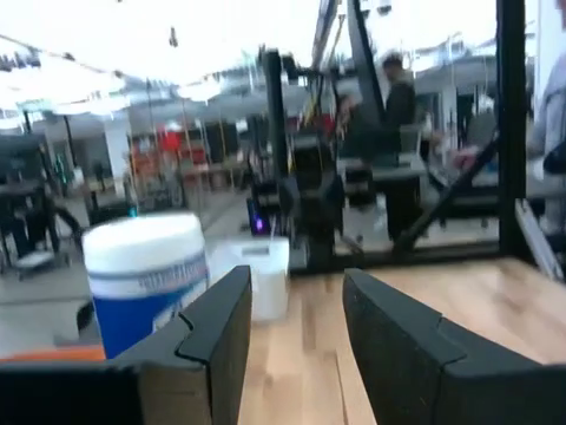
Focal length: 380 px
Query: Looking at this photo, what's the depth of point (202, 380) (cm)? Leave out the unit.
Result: 5.5
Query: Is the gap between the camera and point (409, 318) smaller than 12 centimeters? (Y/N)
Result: Y.
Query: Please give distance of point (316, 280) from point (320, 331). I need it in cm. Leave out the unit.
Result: 12.0
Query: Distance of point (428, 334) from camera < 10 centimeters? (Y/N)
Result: Y.
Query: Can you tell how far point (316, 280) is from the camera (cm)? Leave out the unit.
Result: 53.7
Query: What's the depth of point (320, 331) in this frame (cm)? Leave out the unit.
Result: 42.3
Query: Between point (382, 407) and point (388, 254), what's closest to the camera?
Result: point (382, 407)
